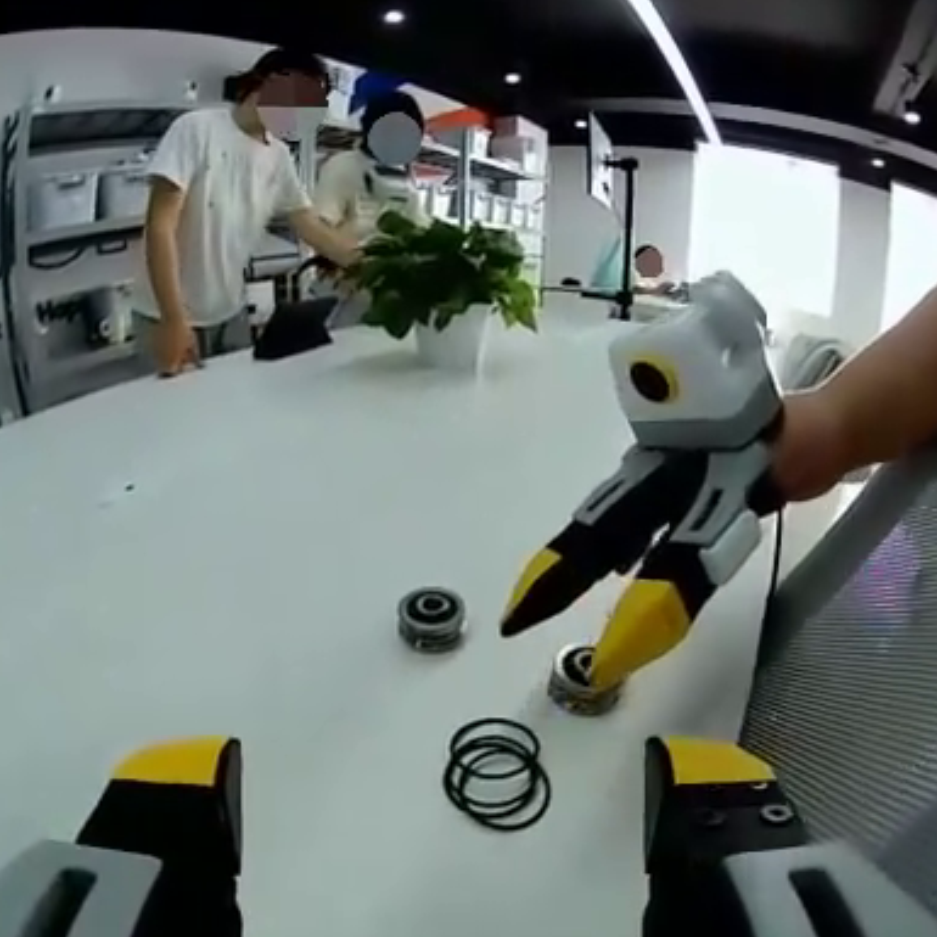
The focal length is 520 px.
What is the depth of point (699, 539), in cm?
19.9
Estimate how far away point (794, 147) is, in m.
3.319
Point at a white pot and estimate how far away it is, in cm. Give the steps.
Position in the image: (456, 349)
Edges: (417, 338), (485, 338)
Size in the image = 485 − 417 = 68 px
Real size ≈ 12.8 cm
Distance from the camera = focal length × real size ÷ size in the image = 520 × 12.8 ÷ 68 = 97.9 cm
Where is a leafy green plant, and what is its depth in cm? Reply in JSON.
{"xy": [422, 276], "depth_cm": 82.7}
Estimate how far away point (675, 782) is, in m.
0.086
